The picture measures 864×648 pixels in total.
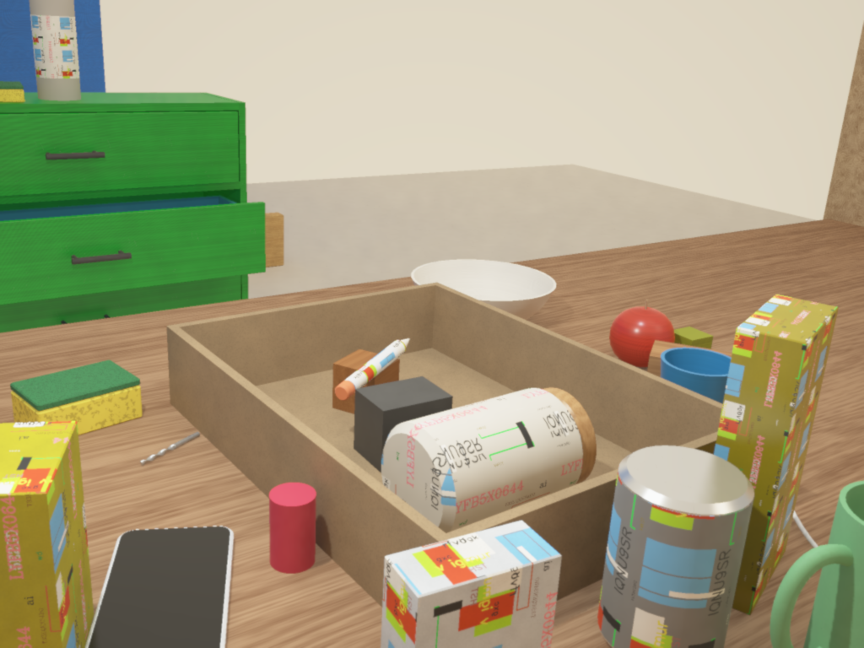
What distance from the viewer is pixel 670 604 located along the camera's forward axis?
0.475 meters

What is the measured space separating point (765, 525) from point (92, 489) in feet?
1.536

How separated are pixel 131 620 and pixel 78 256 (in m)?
1.186

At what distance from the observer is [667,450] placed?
0.513 metres

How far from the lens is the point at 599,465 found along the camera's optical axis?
71.9 centimetres

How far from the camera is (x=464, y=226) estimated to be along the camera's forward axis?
14.959ft

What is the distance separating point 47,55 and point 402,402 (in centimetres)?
127.4

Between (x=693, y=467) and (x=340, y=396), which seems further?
(x=340, y=396)

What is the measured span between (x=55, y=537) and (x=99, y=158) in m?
1.371

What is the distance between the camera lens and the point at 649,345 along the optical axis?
90.8 cm

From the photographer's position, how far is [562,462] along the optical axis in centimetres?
61.5

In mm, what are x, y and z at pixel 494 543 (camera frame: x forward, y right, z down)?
(440, 32, 111)

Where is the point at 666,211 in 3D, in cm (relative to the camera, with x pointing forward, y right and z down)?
(525.4, 141.7, -67.9)

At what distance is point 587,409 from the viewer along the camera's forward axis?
0.778m

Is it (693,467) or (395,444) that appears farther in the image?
(395,444)

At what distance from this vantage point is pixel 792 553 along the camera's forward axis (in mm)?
615
